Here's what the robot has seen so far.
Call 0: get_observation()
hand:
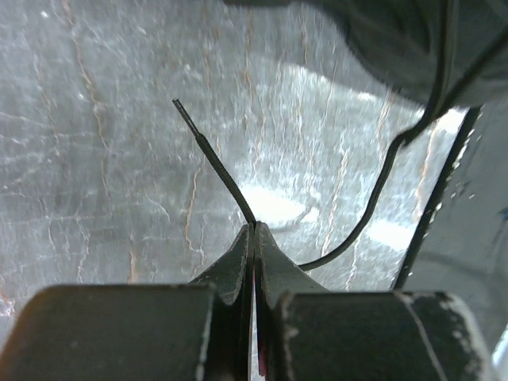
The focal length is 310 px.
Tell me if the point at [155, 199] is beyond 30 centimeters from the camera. no
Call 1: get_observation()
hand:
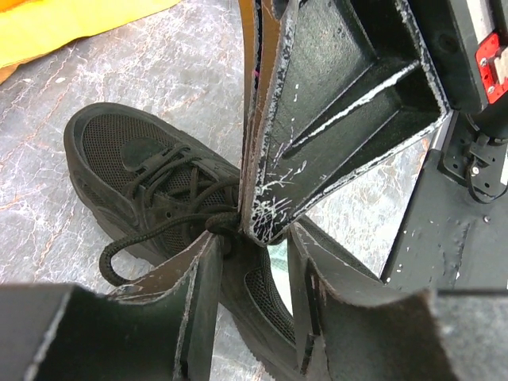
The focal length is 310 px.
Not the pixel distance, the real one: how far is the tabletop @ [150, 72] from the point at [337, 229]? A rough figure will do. 24 centimeters
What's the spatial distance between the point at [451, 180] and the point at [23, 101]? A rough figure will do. 43 centimeters
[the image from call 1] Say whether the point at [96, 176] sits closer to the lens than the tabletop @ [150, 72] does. yes
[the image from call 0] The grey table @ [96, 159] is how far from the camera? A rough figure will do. 17 centimeters
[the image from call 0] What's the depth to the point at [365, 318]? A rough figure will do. 3 centimeters
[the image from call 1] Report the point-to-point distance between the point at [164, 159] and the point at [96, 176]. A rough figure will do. 5 centimeters
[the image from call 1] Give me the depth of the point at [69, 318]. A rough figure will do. 3 centimeters
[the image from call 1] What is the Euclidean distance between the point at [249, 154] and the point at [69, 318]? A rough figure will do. 8 centimeters
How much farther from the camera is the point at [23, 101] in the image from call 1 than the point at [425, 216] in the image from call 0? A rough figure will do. 5 centimeters
